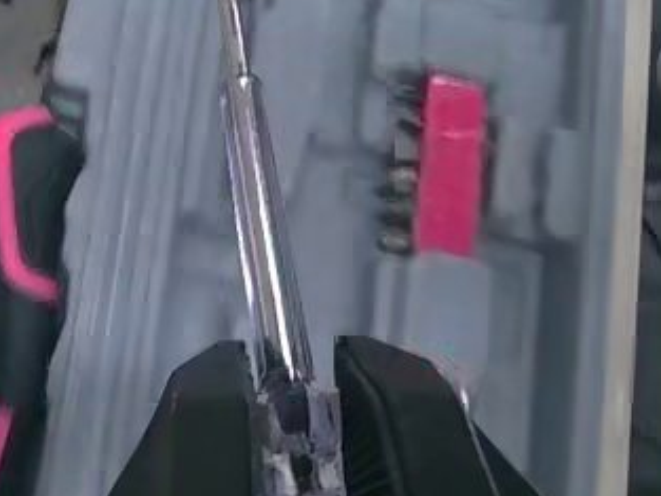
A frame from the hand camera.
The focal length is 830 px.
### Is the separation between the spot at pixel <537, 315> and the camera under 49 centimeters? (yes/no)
Yes

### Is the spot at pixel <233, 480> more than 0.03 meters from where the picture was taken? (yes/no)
Yes

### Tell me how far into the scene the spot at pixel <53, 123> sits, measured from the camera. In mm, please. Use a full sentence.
The spot at pixel <53, 123> is at a depth of 186 millimeters.

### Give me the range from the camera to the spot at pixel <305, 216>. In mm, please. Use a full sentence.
The z-distance from the camera to the spot at pixel <305, 216> is 205 millimeters.

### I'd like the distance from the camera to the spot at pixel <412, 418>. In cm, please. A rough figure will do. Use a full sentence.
The estimated depth of the spot at pixel <412, 418> from the camera is 7 centimeters.

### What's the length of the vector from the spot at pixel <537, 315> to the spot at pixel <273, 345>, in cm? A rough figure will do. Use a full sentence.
Measured point to point, the spot at pixel <537, 315> and the spot at pixel <273, 345> are 15 centimeters apart.

